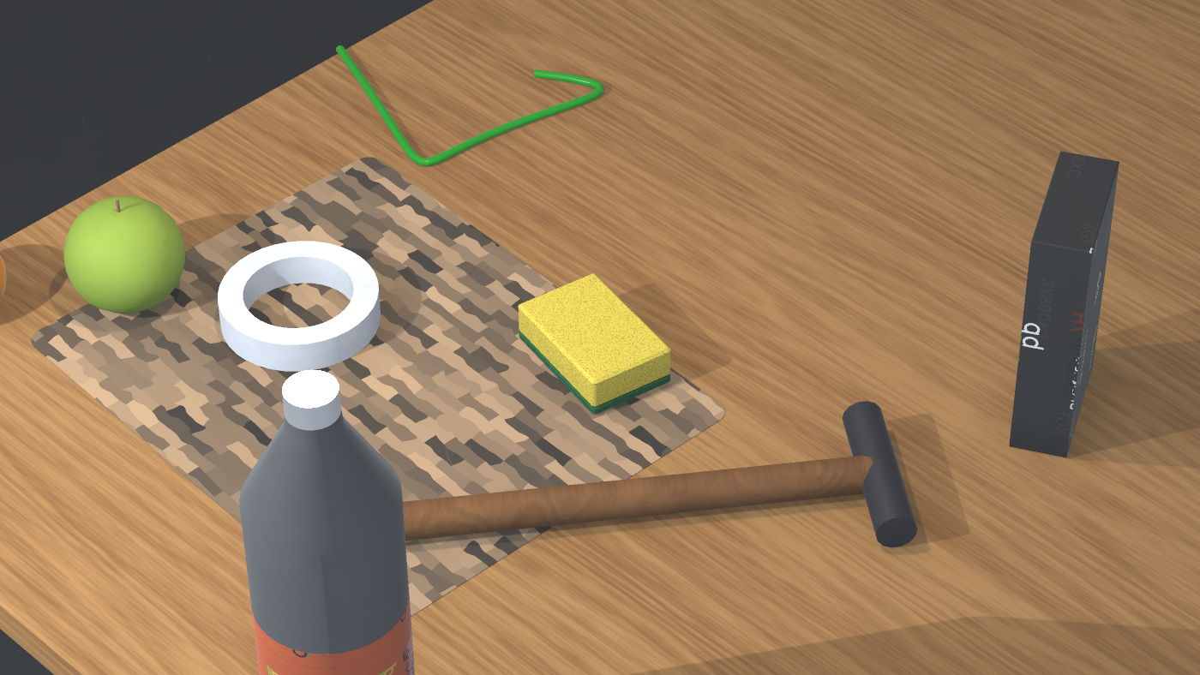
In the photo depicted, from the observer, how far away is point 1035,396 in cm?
200.0

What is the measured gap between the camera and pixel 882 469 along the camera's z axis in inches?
78.00

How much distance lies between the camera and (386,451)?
2.036 metres

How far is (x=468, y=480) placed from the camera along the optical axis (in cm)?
201.5

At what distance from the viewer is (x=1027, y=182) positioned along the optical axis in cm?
224.7

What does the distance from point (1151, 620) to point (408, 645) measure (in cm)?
48.5

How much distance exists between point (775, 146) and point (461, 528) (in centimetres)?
46.8

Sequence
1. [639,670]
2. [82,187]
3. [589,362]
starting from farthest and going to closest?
[82,187] → [589,362] → [639,670]

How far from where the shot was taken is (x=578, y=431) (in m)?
2.050

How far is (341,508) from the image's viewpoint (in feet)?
5.367

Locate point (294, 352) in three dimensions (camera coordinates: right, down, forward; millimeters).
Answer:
(-206, 10, 2085)

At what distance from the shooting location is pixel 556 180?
2.253m

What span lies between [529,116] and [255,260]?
266mm

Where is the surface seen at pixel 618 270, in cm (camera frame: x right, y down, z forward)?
(1.3, -4.7, 217.6)

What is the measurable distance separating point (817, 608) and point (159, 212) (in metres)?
0.542

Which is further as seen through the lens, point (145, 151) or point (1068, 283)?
point (145, 151)

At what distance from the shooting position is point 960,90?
7.650 feet

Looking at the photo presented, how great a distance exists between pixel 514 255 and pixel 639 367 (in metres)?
0.175

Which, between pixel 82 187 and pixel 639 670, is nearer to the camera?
pixel 639 670

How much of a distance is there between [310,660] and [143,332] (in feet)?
1.626

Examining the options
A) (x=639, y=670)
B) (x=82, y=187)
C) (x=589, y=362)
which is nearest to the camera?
(x=639, y=670)

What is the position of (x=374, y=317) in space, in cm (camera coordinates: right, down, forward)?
(-15.5, -1.4, 211.5)
